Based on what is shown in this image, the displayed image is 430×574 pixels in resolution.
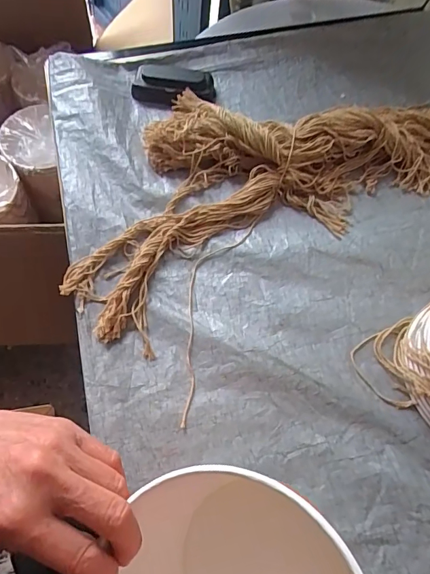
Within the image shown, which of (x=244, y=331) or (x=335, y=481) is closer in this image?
(x=335, y=481)

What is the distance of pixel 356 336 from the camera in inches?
17.47

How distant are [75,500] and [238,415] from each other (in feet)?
0.684

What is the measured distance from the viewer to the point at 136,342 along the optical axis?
0.421 meters

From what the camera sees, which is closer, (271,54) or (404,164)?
(404,164)

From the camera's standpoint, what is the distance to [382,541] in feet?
1.178

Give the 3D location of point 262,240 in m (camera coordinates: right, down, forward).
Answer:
(0.055, -0.053, 0.485)

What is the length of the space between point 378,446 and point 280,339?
0.135 m

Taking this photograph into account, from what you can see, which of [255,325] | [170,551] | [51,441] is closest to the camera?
[51,441]

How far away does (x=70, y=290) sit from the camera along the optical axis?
0.433 m

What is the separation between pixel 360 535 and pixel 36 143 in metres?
0.766

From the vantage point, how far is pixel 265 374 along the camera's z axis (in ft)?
1.356

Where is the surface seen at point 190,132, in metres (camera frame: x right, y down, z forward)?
(-0.031, -0.188, 0.511)

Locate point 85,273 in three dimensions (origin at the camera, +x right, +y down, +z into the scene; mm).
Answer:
(-140, -14, 439)

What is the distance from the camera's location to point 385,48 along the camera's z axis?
64.4cm

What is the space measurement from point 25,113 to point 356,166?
0.628 meters

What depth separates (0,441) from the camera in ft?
0.753

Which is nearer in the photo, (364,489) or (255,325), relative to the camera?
(364,489)

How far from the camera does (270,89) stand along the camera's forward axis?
0.605 m

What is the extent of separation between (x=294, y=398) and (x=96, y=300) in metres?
0.229

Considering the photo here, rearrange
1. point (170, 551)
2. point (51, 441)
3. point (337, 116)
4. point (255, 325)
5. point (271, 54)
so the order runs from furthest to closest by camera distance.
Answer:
1. point (271, 54)
2. point (337, 116)
3. point (255, 325)
4. point (170, 551)
5. point (51, 441)

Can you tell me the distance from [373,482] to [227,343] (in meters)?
0.185

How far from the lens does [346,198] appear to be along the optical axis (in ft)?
1.716
